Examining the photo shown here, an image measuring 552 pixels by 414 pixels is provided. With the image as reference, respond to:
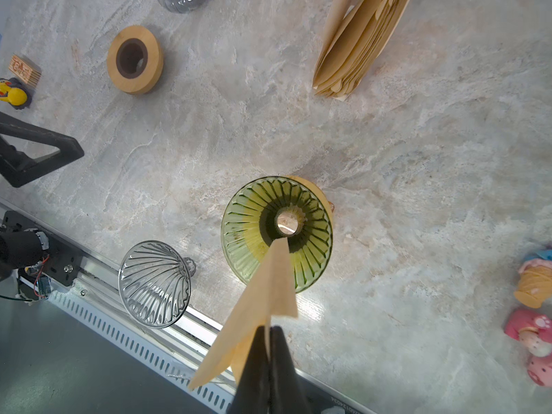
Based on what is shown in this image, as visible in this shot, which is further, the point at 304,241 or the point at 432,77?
the point at 432,77

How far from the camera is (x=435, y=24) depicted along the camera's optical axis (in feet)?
1.021

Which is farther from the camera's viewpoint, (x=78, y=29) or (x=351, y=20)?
(x=78, y=29)

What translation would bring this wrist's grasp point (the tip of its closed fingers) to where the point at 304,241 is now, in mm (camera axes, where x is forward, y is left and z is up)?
(143, -32, 17)

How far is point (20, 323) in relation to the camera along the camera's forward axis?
45.5cm

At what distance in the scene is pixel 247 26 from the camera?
0.359m

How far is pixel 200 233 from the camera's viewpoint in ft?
1.244

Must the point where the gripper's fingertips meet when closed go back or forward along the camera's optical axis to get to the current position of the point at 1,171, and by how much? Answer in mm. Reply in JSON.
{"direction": "forward", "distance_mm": 84}

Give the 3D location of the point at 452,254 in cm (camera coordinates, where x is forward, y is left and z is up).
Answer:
(31.2, -23.2, -5.9)

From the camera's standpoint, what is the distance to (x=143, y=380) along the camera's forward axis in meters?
0.400

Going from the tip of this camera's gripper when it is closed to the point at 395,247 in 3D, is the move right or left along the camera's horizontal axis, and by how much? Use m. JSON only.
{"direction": "right", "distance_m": 0.168}

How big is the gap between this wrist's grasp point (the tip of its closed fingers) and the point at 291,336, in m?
0.292

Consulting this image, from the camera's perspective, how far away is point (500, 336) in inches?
11.92

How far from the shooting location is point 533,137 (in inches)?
11.55

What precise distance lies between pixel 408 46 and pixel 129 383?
0.670m

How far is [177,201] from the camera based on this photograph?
0.386 metres

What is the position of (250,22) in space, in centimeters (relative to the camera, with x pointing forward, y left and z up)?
(35.8, 4.0, 26.8)

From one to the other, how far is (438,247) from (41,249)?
662 millimetres

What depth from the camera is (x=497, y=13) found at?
298mm

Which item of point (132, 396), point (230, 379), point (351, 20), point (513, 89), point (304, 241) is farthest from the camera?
point (132, 396)

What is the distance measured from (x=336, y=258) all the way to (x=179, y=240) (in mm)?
256

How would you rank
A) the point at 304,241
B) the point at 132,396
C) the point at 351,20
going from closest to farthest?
1. the point at 304,241
2. the point at 351,20
3. the point at 132,396

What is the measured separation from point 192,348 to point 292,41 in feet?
1.590

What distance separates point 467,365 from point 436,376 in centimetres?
4.0

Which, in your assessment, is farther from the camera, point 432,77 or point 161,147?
point 161,147

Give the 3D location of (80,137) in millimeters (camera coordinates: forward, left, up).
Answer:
(423, 367, 123)

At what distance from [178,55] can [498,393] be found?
0.646 meters
